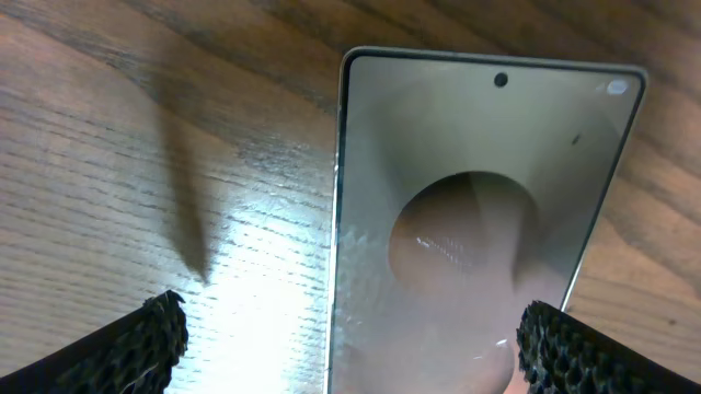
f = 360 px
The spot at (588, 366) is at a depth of seven centimetres.
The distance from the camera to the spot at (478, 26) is nine centimetres.
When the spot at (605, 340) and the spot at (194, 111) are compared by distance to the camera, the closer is the spot at (605, 340).
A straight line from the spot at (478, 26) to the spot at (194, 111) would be seven centimetres long.
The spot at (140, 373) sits eight centimetres from the camera.
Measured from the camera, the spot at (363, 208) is ten centimetres away.
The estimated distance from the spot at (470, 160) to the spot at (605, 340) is five centimetres.
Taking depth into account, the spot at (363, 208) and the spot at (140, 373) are six centimetres apart.
